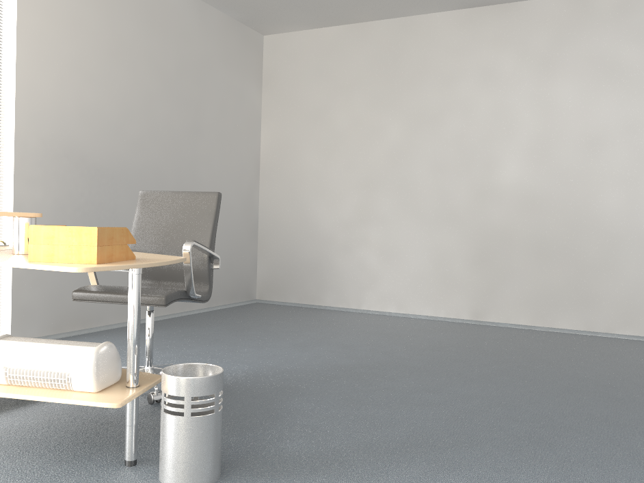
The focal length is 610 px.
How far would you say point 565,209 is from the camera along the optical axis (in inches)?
214

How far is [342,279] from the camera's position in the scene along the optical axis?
6.37 meters

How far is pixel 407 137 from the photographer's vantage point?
6.06 meters

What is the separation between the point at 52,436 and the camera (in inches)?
94.5

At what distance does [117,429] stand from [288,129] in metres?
4.62

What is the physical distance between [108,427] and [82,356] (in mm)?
647

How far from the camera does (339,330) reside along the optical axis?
16.7ft

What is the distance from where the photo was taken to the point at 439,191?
5919mm

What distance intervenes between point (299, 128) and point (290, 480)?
16.3 feet

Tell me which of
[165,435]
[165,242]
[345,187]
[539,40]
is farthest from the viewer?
[345,187]

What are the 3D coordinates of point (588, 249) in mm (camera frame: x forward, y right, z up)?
(5345, 2332, -66)

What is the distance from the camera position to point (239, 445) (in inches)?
93.9

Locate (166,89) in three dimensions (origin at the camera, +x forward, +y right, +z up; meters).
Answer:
(5.36, -1.38, 1.35)

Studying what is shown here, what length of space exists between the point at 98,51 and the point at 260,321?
261 cm

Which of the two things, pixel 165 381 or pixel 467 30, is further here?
pixel 467 30

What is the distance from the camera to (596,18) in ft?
17.4

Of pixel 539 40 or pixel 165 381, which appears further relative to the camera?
pixel 539 40

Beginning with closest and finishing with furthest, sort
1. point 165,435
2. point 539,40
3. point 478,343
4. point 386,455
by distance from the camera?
point 165,435 < point 386,455 < point 478,343 < point 539,40

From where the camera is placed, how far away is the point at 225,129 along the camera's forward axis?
244 inches

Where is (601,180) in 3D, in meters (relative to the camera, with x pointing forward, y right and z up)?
(5.29, 2.43, 0.53)

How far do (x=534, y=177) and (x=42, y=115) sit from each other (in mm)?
4116

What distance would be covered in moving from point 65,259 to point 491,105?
4.69 m

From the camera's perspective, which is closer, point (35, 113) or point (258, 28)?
point (35, 113)
